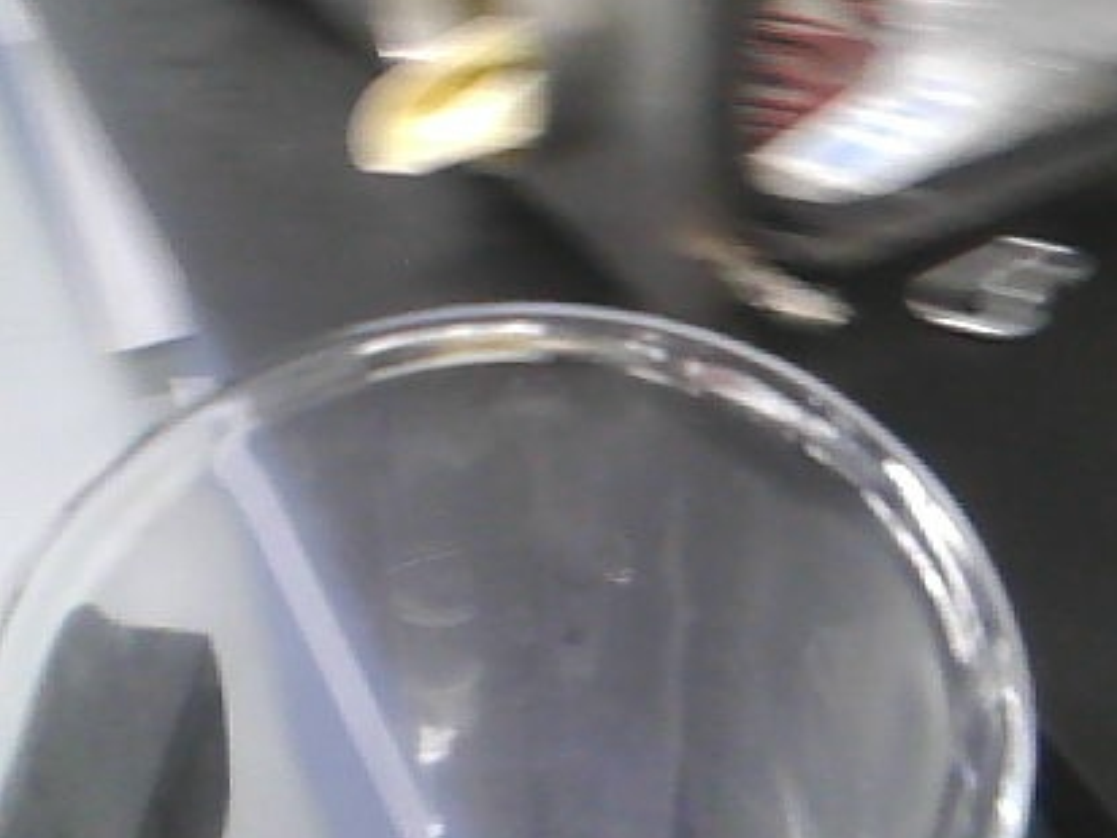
The width across the metal clip at (x=993, y=290) works out to 8.2cm.
